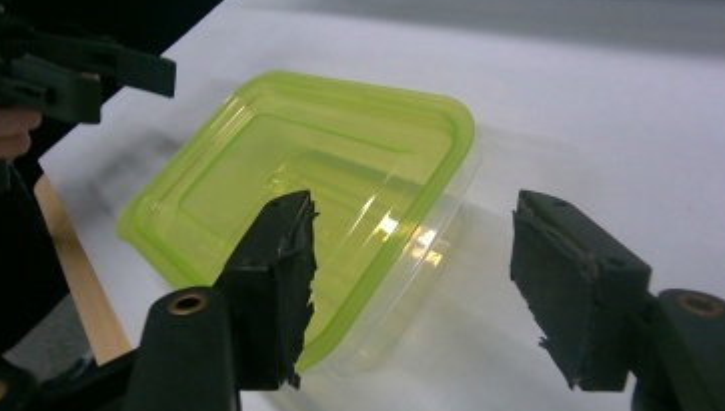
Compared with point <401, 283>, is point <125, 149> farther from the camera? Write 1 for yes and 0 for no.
1
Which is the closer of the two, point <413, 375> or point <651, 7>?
Comparing how far point <413, 375> and point <651, 7> are from the camera, the nearer is point <413, 375>.
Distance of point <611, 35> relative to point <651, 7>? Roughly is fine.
Point <611, 35> lies at a distance from point <651, 7> of about 2 cm.
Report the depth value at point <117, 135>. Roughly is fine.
Along the camera's viewing axis, point <117, 135> is 41 cm out.
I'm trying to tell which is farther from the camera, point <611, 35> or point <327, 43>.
Seen from the camera, of point <611, 35> and point <327, 43> the further one is point <327, 43>.
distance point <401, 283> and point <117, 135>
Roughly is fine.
Between point <401, 283> and point <117, 135>, the distance is 35 cm.
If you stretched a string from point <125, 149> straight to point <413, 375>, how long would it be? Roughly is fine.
Going straight from point <125, 149> to point <413, 375> covers 34 cm.
